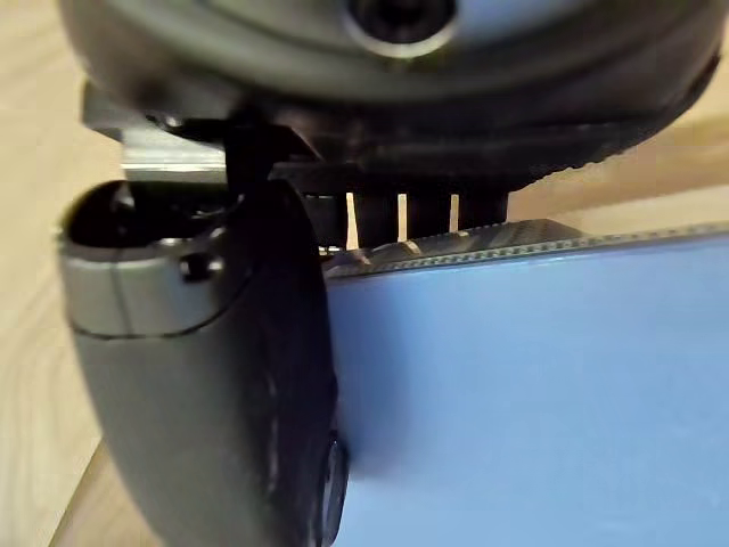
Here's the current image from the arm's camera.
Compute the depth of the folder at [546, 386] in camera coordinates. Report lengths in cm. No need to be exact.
The folder at [546, 386] lies at roughly 8 cm from the camera.
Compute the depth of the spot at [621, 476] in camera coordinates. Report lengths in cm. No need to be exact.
The spot at [621, 476] lies at roughly 8 cm from the camera.
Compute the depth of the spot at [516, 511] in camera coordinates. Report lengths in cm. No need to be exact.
The spot at [516, 511] lies at roughly 9 cm from the camera.
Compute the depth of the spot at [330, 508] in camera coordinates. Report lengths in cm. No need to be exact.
The spot at [330, 508] lies at roughly 8 cm from the camera.
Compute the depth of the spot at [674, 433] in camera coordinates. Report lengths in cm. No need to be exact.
The spot at [674, 433] lies at roughly 8 cm from the camera.
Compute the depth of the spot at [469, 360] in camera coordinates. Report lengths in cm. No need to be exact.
The spot at [469, 360] lies at roughly 8 cm from the camera.
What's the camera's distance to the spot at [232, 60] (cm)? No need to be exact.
From the viewpoint of this photo, the spot at [232, 60] is 4 cm away.
